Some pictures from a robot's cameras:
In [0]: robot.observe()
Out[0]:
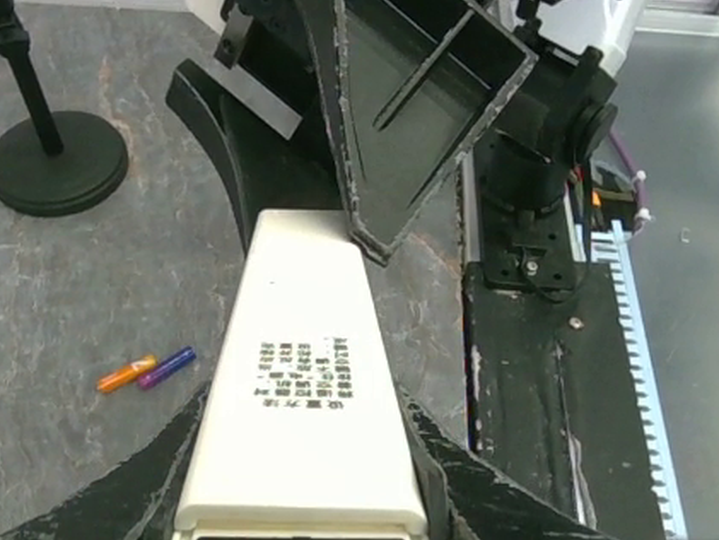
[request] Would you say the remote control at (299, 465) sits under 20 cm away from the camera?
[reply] Yes.
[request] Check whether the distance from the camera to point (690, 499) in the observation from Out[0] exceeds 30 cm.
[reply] Yes.
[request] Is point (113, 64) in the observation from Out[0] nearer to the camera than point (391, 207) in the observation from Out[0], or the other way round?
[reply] Point (391, 207) in the observation from Out[0].
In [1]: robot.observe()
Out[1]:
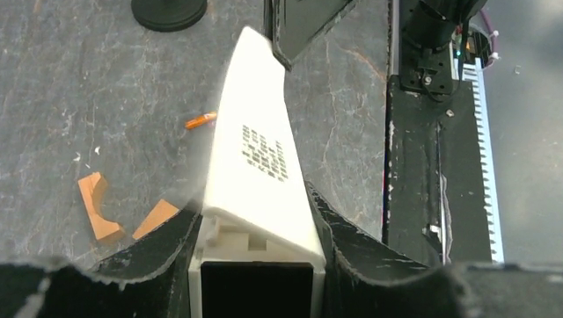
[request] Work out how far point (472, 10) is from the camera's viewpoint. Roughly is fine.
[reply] 45 cm.
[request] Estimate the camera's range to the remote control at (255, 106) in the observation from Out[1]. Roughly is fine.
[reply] 15 cm.
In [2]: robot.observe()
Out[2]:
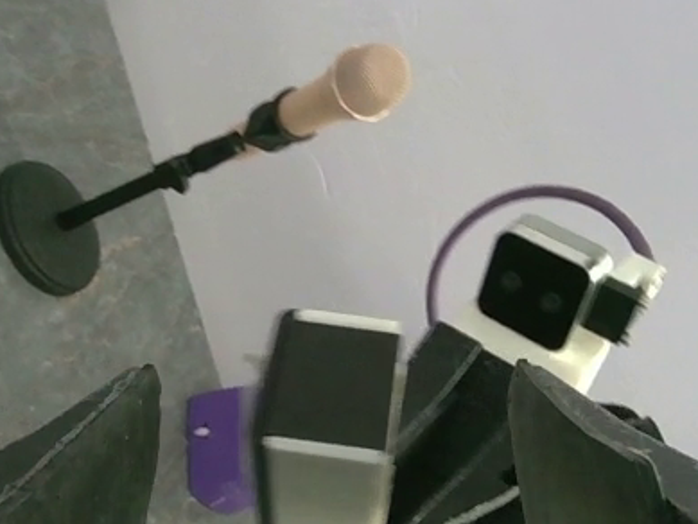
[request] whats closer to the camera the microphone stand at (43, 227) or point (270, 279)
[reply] The microphone stand at (43, 227).
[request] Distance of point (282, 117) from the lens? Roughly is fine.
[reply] 57 cm.
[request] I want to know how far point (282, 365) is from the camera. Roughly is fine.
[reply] 13 cm.
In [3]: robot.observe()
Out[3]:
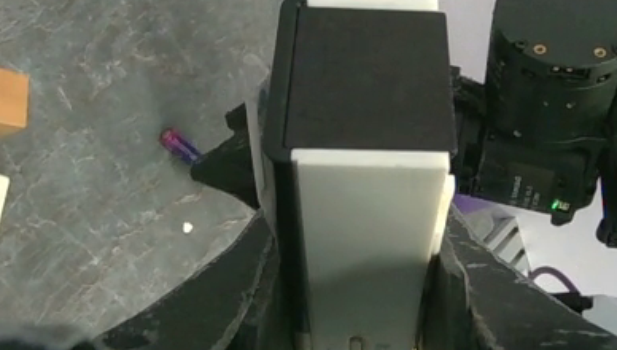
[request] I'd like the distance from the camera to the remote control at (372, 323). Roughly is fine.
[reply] 12 cm.
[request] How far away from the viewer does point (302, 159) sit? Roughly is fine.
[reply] 8 cm.
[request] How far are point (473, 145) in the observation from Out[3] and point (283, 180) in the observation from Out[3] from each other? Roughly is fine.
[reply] 24 cm.
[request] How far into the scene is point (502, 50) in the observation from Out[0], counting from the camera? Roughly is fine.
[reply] 22 cm.
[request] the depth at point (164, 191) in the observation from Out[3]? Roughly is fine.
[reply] 40 cm.
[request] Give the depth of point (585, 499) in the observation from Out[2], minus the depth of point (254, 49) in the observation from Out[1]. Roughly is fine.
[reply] -8 cm.
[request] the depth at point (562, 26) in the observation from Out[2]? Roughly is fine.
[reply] 83 cm.
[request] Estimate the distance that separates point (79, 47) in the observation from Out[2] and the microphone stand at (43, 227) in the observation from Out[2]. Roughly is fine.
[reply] 27 cm.
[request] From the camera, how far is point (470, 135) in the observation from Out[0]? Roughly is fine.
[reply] 21 cm.
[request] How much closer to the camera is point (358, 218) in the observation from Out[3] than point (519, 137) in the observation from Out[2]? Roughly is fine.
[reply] 75 cm.
